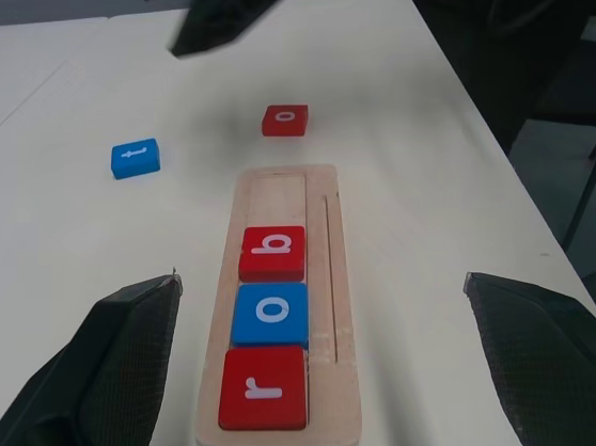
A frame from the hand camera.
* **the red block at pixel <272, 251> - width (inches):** 1
